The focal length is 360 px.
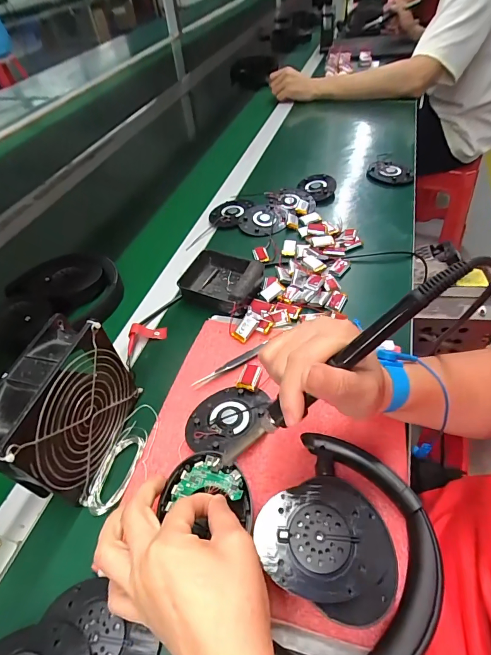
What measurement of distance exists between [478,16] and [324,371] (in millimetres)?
1279

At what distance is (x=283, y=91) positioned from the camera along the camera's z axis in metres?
1.070

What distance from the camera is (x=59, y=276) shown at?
0.504 meters

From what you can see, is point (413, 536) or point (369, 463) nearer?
point (413, 536)

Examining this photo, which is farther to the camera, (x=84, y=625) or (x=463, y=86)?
(x=463, y=86)

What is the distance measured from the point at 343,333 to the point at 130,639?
25.6cm

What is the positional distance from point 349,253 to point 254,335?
20.6 centimetres

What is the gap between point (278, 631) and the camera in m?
0.252

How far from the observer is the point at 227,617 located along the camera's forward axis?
190 millimetres

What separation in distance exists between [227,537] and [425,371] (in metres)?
0.209

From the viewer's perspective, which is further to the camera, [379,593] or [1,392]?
[1,392]

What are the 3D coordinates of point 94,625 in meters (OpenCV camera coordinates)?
(-0.106, 0.210, 0.256)

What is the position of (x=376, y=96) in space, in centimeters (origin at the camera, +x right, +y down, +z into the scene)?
(37.5, -66.3, 104.0)

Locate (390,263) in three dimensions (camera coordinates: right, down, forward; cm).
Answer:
(20.5, -9.0, 51.1)

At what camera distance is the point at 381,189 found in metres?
0.657

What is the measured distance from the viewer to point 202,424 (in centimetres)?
34.3

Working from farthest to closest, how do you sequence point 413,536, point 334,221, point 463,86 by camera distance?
point 463,86 > point 334,221 > point 413,536

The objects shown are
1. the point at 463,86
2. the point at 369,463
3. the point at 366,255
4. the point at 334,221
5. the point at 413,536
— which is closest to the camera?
the point at 413,536

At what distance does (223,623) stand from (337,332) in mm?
174

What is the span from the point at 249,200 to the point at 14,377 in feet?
1.584

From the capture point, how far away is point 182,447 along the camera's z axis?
33.5 centimetres

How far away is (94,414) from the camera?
1.026 ft

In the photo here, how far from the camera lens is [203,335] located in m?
0.428
